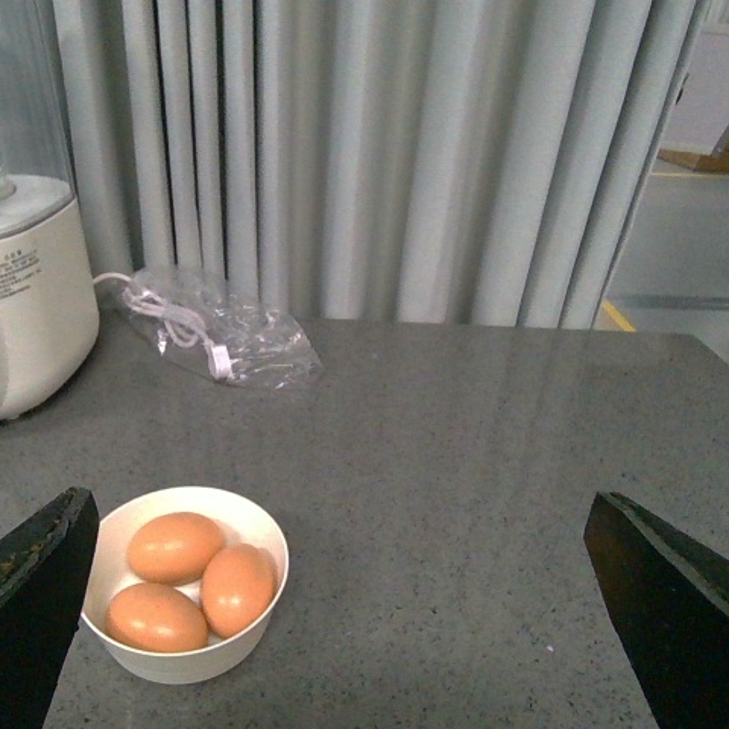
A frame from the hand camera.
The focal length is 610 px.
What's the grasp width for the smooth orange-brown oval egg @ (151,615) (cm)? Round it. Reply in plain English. The true width of the smooth orange-brown oval egg @ (151,615) is 3 cm.
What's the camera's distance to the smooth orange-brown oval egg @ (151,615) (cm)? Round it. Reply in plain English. The z-distance from the camera to the smooth orange-brown oval egg @ (151,615) is 31 cm.
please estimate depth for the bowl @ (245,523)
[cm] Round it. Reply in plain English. The distance from the camera to the bowl @ (245,523) is 38 cm.
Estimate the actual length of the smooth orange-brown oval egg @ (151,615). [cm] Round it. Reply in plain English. The overall length of the smooth orange-brown oval egg @ (151,615) works out to 5 cm.
